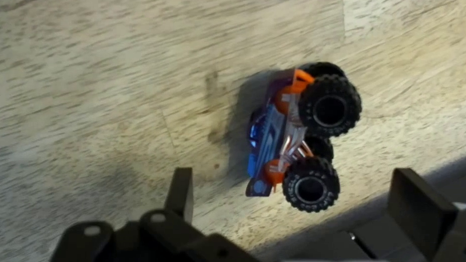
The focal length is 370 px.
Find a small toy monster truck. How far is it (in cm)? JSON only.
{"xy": [308, 112], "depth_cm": 16.0}
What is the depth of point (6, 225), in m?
0.171
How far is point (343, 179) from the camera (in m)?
0.247
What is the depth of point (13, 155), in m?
0.160
